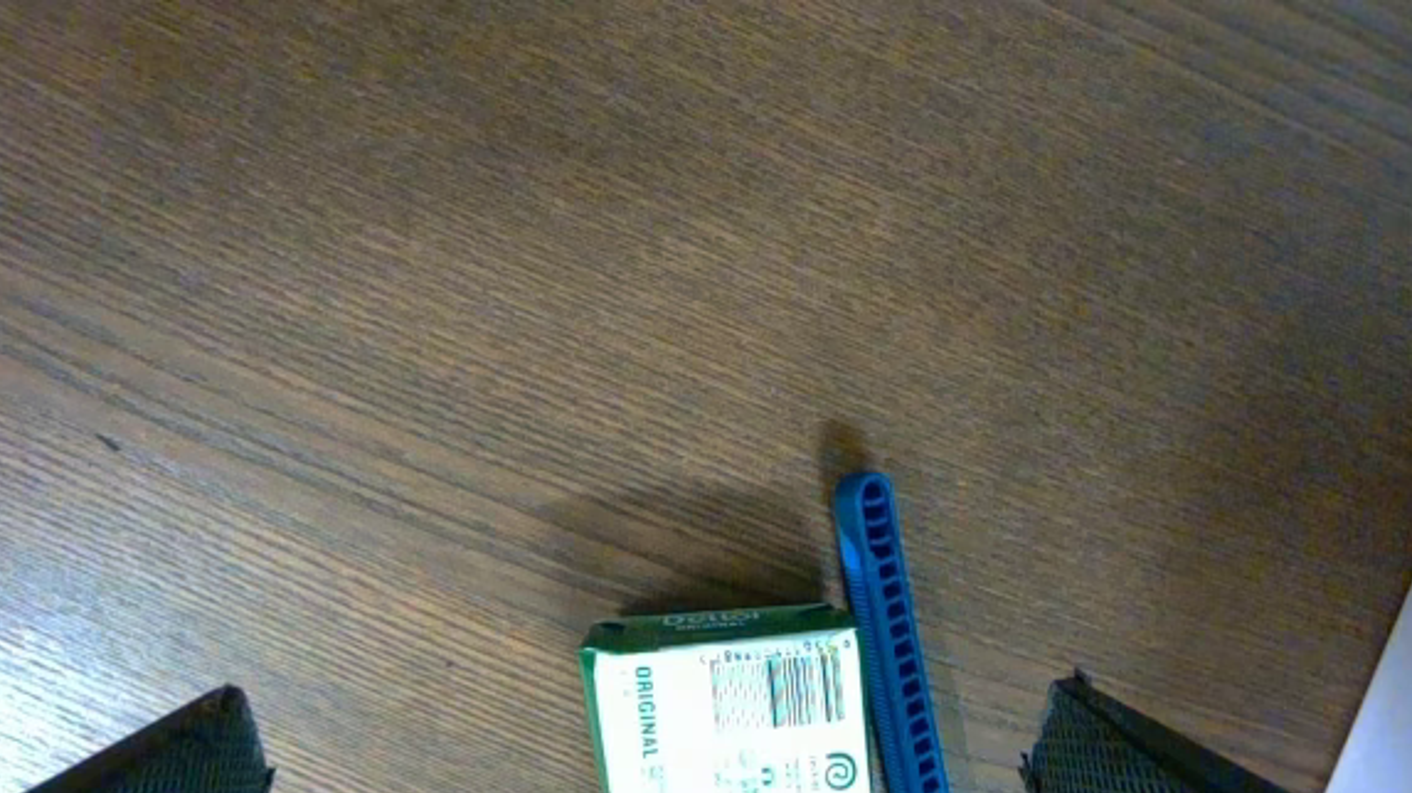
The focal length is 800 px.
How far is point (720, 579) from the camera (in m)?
0.18
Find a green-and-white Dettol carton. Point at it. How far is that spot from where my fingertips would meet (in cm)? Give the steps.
Where the fingertips would meet: at (647, 728), depth ≈ 9.5 cm
Green-and-white Dettol carton: at (728, 712), depth ≈ 15.5 cm
Forward = object depth − fingertip depth = 15.5 − 9.5 = 6.0 cm
Right of the fingertips ≈ 1.5 cm
Down from the fingertips ≈ 1.8 cm
Distance = √(forward² + right² + down²) = √(6.0² + 1.5² + 1.8²) = 6.4 cm
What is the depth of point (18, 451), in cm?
18.2
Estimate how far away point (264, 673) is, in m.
0.18
